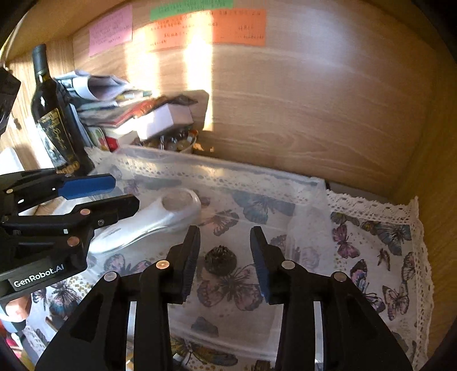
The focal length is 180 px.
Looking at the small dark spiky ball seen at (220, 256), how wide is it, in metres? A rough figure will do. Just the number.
0.03
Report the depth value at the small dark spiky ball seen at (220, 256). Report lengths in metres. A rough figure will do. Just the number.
0.17
